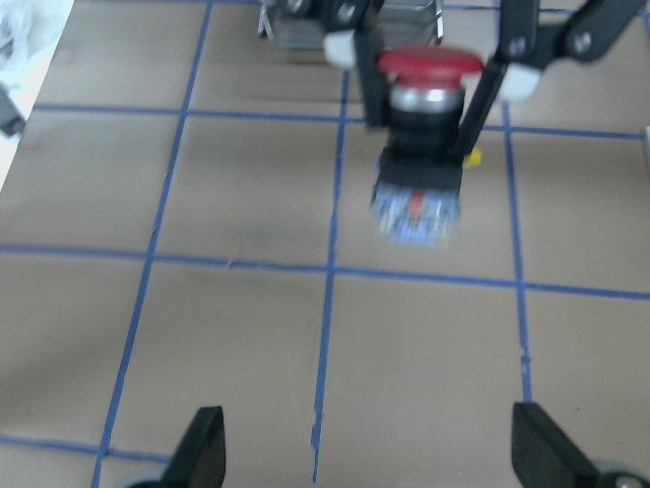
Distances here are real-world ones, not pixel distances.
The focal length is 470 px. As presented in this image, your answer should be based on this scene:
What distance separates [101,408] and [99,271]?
0.560ft

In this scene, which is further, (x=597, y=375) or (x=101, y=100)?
(x=101, y=100)

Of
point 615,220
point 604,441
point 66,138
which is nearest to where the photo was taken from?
point 604,441

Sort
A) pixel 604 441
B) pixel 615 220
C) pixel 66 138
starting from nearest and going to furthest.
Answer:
pixel 604 441, pixel 615 220, pixel 66 138

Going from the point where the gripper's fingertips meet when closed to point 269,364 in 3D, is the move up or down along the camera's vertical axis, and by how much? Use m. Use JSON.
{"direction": "down", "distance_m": 0.084}

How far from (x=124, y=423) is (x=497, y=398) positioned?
0.429m

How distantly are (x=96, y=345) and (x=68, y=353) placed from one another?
0.035 m

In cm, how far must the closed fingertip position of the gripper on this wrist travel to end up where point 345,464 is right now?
40.1

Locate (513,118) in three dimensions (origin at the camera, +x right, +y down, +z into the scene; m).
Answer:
(0.270, -0.185, 0.684)

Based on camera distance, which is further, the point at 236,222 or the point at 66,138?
the point at 66,138

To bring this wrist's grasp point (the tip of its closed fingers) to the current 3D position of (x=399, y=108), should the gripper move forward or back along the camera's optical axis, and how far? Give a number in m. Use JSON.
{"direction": "forward", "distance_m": 0.137}

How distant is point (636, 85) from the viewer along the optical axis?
2.299 ft

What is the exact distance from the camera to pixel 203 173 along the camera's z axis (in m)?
0.662

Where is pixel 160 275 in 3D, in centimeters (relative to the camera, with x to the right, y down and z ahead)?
(-21.5, 3.8, 60.7)

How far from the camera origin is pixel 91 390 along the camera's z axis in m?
0.555

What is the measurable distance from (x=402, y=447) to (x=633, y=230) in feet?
1.343

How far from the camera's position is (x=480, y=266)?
600 millimetres

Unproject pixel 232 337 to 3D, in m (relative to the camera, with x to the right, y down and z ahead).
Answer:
(-0.117, 0.111, 0.575)

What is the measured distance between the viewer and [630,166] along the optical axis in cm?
64.9

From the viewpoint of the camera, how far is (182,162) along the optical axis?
2.201 feet

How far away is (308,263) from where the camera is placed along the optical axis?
1.993ft

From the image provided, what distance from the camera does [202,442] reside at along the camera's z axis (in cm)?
12.3

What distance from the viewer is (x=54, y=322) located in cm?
58.7

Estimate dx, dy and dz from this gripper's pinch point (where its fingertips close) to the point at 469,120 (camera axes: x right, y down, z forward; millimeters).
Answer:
(79, -138, 142)

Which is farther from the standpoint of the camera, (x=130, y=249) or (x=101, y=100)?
(x=101, y=100)

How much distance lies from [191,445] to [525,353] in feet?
1.703

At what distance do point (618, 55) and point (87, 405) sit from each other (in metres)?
0.889
